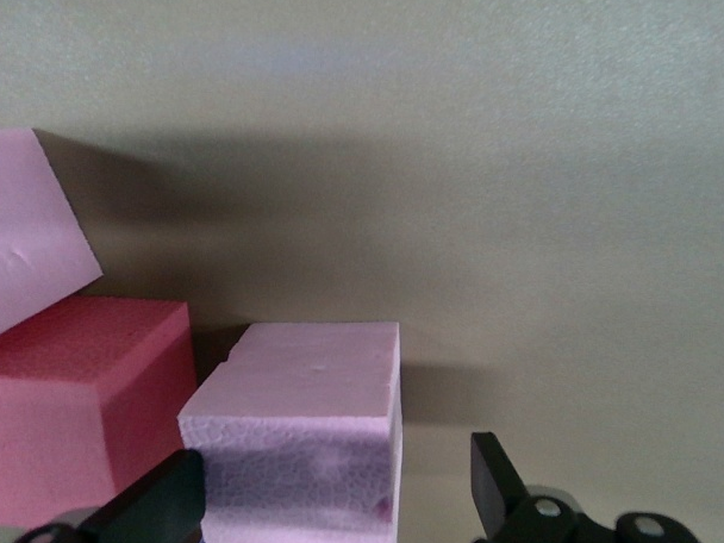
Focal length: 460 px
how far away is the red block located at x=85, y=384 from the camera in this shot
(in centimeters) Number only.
13.1

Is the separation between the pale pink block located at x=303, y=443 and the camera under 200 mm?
yep

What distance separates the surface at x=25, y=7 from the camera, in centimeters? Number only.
15.6

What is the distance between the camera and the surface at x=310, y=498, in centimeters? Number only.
13.4

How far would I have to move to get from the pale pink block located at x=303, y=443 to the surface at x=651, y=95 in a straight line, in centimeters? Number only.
15.2

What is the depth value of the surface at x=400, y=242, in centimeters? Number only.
17.0

